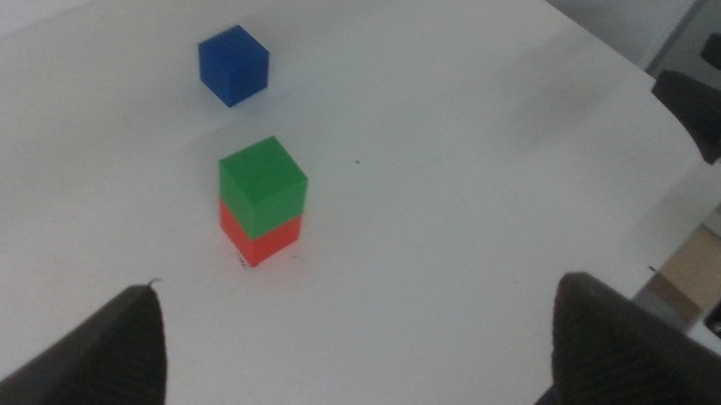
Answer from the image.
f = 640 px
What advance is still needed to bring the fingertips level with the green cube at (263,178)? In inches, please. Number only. 13.6
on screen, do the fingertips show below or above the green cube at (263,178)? Below.
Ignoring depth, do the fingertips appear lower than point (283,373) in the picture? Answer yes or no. No.
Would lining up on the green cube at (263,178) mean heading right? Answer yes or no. No.
